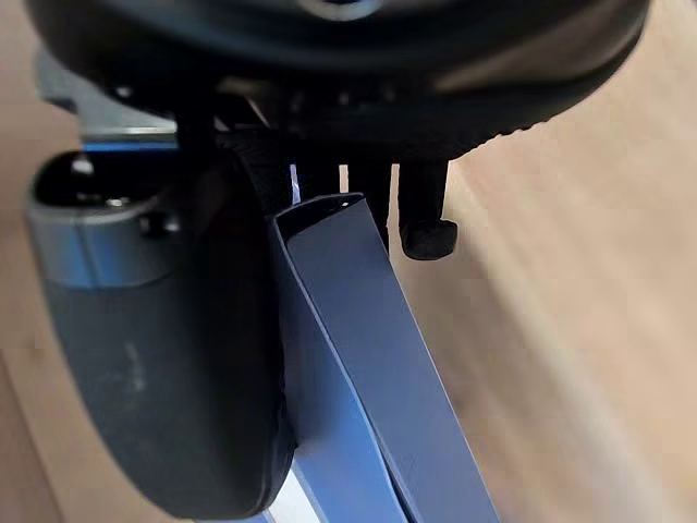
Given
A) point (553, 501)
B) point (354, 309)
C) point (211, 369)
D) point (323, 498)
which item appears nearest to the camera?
point (211, 369)

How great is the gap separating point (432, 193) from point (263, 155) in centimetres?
5.7

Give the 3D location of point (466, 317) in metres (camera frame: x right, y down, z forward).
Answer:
(0.071, 0.034, 0.210)

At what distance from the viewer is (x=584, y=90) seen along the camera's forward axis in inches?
2.39

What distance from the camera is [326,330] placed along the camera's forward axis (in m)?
0.073

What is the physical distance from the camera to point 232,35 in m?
0.042

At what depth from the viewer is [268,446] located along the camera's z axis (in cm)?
7.4

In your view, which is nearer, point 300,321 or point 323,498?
point 300,321

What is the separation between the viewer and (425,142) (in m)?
0.070

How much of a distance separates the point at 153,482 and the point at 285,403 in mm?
31

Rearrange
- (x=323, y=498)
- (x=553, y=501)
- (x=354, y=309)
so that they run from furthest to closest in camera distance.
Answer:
1. (x=553, y=501)
2. (x=323, y=498)
3. (x=354, y=309)

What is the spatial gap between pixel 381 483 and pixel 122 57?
4.22 inches

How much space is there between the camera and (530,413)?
0.205 m

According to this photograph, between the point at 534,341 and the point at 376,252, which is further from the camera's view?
the point at 534,341

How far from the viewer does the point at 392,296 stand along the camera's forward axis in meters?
0.091

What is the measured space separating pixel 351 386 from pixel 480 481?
0.252ft

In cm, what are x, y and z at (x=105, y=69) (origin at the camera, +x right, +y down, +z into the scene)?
(-3.4, -2.7, 4.5)

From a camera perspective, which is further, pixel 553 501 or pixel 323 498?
pixel 553 501

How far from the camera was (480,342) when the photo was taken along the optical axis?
0.208m

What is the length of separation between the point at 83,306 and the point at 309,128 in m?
0.045

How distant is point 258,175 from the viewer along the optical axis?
0.083 metres

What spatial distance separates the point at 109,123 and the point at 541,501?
273 mm

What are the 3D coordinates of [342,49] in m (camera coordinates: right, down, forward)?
(-0.002, -0.029, 0.044)
